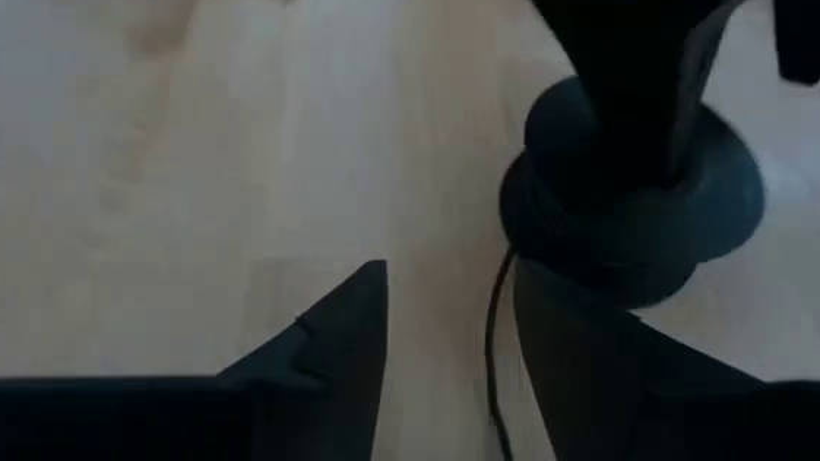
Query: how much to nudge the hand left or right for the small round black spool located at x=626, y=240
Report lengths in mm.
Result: right 47 millimeters
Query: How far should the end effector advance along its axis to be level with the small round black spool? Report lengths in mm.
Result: ~18 millimeters
